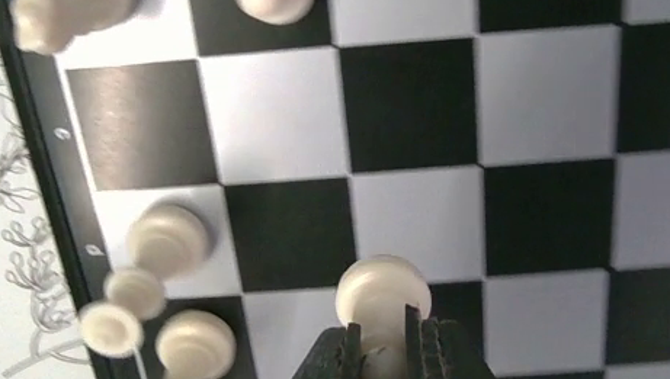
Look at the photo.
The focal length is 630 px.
Range to point (85, 16)? Tell me briefly.
=> 12.5 cm.
If I'm looking through this camera, how far away is point (54, 224)? Tell me briefly.
=> About 16.6 cm from the camera.
How far is point (223, 288) from me, looking through this camera? Tell me briefly.
=> 16.9 cm.
